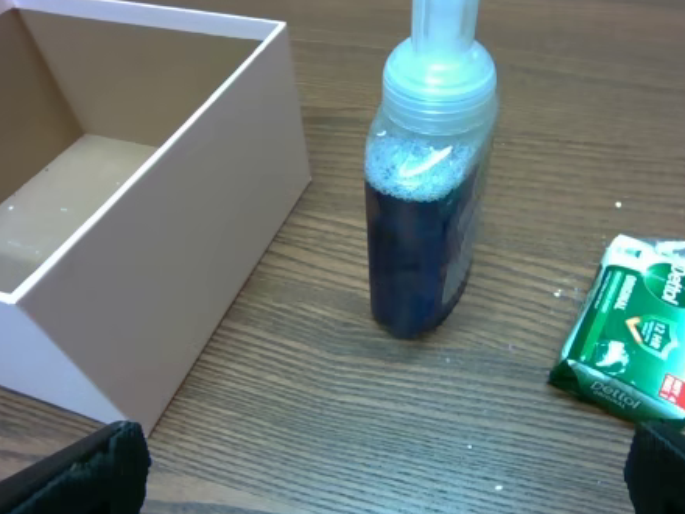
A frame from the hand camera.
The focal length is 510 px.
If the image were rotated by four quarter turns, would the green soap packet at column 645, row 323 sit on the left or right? right
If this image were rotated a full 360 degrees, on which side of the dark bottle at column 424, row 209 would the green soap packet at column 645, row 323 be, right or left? right
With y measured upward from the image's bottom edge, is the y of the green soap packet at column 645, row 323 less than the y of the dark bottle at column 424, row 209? yes
